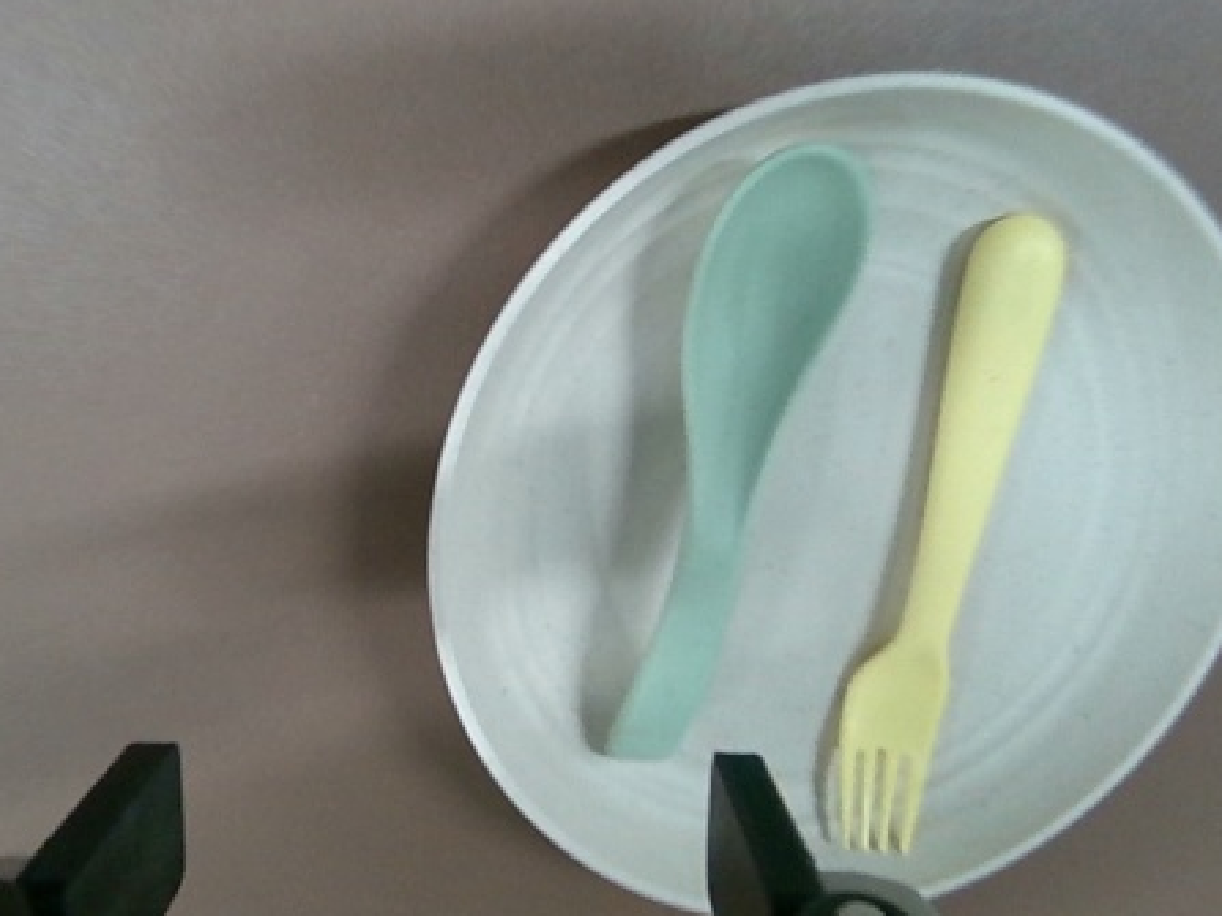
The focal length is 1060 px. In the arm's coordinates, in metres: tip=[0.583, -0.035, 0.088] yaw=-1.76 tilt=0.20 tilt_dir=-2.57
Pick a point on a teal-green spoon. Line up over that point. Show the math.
Teal-green spoon: at (785, 247)
Going straight down, the gripper lands at: (414, 602)
Error right in the picture ≈ 0.080 m
Error up in the picture ≈ 0.082 m
Picture right, in the arm's axes = (cos(yaw), sin(yaw)) = (cos(-1.76), sin(-1.76)) = (-0.188, -0.982)
Picture up, in the arm's axes = (-sin(yaw), cos(yaw)) = (0.982, -0.188)
Move = error right · picture right + error up · picture up = 0.080 · (-0.188, -0.982) + 0.082 · (0.982, -0.188) = (0.065, -0.094) m
New position = tip + move = (0.583, -0.035) + (0.065, -0.094) = (0.648, -0.129) m
Distance to move = √(0.065² + (-0.094)²) = 0.114 m
Lined up already (within 0.02 m)? 0.114 ≥ 0.02, so no
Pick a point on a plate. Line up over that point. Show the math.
Plate: at (1138, 488)
Going straight down, the gripper lands at: (414, 602)
Error right in the picture ≈ 0.183 m
Error up in the picture ≈ 0.018 m
Picture right, in the arm's axes = (cos(yaw), sin(yaw)) = (cos(-1.76), sin(-1.76)) = (-0.188, -0.982)
Picture up, in the arm's axes = (-sin(yaw), cos(yaw)) = (0.982, -0.188)
Move = error right · picture right + error up · picture up = 0.183 · (-0.188, -0.982) + 0.018 · (0.982, -0.188) = (-0.017, -0.183) m
New position = tip + move = (0.583, -0.035) + (-0.017, -0.183) = (0.566, -0.218) m
Distance to move = √((-0.017)² + (-0.183)²) = 0.184 m
Lined up already (within 0.02 m)? 0.184 ≥ 0.02, so no
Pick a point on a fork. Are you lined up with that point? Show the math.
Fork: at (895, 701)
Going straight down, the gripper lands at: (414, 602)
Error right in the picture ≈ 0.121 m
Error up in the picture ≈ -0.035 m
Picture right, in the arm's axes = (cos(yaw), sin(yaw)) = (cos(-1.76), sin(-1.76)) = (-0.188, -0.982)
Picture up, in the arm's axes = (-sin(yaw), cos(yaw)) = (0.982, -0.188)
Move = error right · picture right + error up · picture up = 0.121 · (-0.188, -0.982) + (-0.035) · (0.982, -0.188) = (-0.057, -0.112) m
New position = tip + move = (0.583, -0.035) + (-0.057, -0.112) = (0.526, -0.147) m
Distance to move = √((-0.057)² + (-0.112)²) = 0.126 m
Lined up (within 0.02 m)? 0.126 ≥ 0.02, so no
